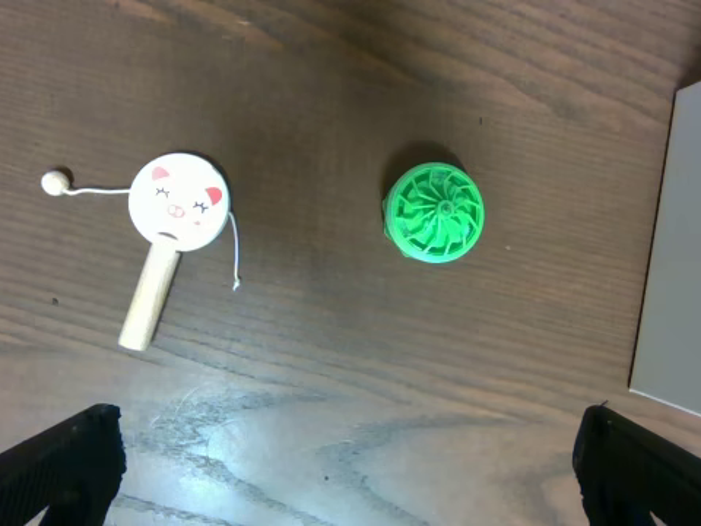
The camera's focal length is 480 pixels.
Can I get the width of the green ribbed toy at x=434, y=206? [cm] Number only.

5

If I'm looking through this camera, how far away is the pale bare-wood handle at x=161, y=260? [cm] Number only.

24

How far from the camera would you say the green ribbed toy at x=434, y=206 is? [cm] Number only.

24

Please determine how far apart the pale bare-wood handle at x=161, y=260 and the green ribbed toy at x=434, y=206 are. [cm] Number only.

14

